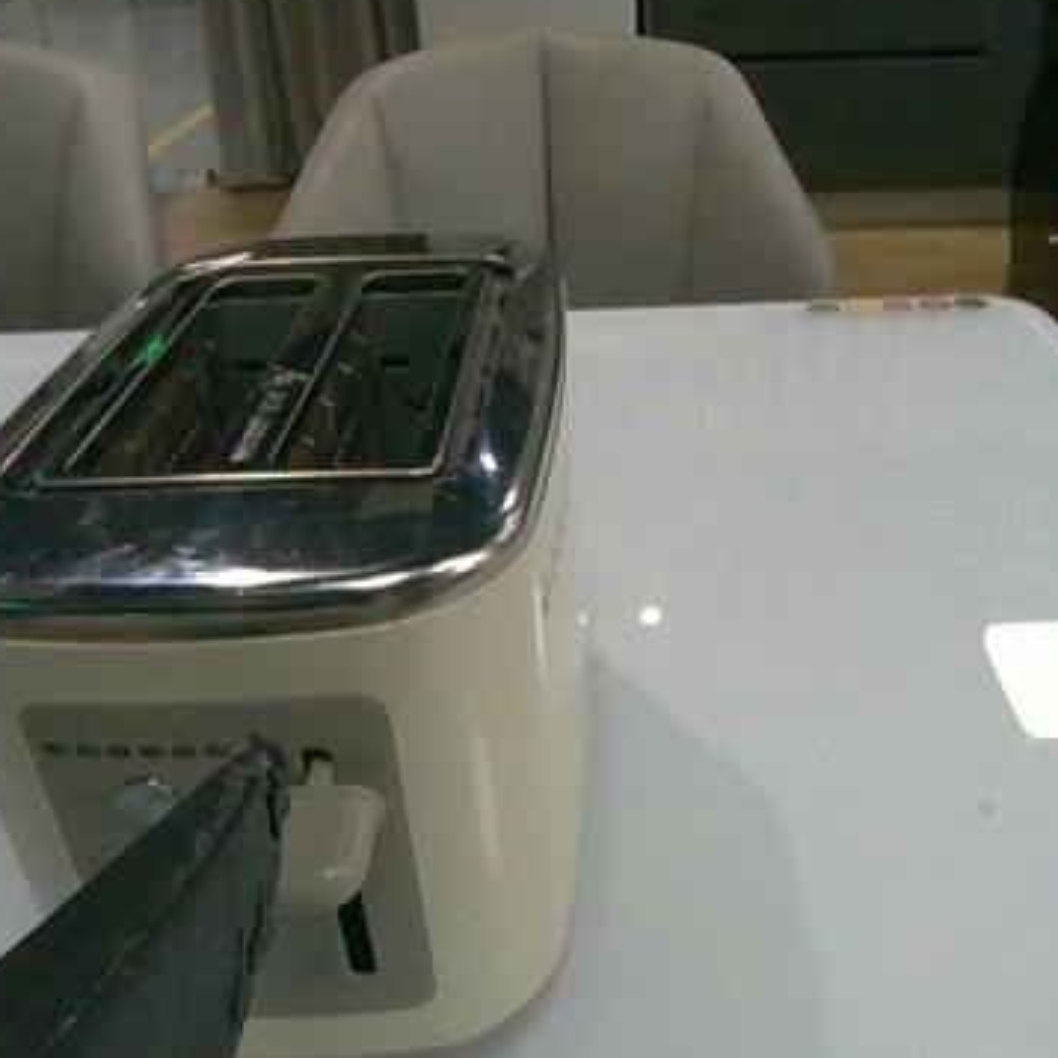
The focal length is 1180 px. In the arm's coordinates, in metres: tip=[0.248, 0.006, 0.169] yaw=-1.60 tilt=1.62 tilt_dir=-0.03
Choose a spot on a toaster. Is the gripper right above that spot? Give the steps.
Toaster: at (268, 623)
Going straight down, the gripper lands: below the image
Gap right in the image ≈ -0.088 m
Gap up in the image ≈ 0.133 m
Image right, in the arm's axes = (cos(yaw), sin(yaw)) = (cos(-1.60), sin(-1.60)) = (-0.029, -1.000)
Image up, in the arm's axes = (-sin(yaw), cos(yaw)) = (1.000, -0.029)
Move = gap right × image right + gap up × image up = -0.088 × (-0.029, -1.000) + 0.133 × (1.000, -0.029) = (0.136, 0.084) m
Target = tip + move = (0.248, 0.006) + (0.136, 0.084) = (0.384, 0.090) m
Length of the move = √(0.136² + 0.084²) = 0.160 m
Lined up (within 0.02 m)? 0.160 ≥ 0.02, so no
